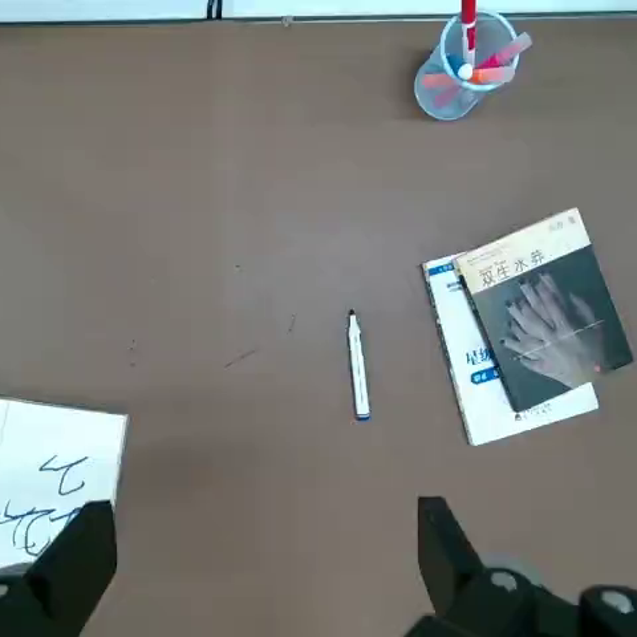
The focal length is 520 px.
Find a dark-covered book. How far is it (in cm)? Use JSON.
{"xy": [538, 288], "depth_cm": 62.8}
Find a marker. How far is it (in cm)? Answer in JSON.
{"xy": [354, 335], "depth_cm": 63.6}
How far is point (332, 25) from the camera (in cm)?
63.9
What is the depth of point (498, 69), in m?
0.559
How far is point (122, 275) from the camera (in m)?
0.622
